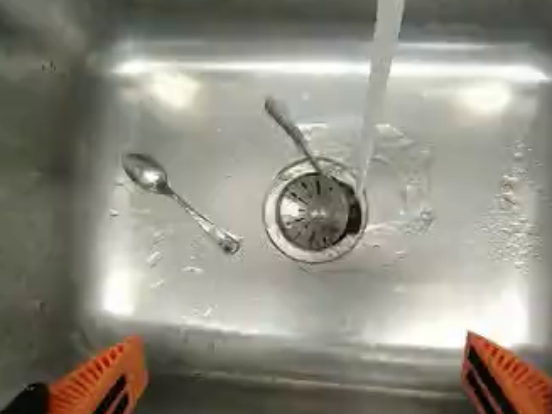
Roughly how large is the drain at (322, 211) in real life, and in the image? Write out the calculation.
True span: about 11.0 cm
Endpoints: (264, 211), (365, 211)
Span in pixels = 365 - 264 = 101 px
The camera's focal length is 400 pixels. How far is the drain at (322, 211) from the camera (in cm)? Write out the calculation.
Distance = focal length * true span / span in pixels = 400 * 11.0 / 101 = 43.6 cm
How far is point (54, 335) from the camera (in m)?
0.397
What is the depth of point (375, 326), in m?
0.424
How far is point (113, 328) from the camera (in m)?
0.437
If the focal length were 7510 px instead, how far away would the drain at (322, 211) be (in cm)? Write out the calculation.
Distance = focal length * true span / span in pixels = 7510 * 11.0 / 101 = 817.9 cm
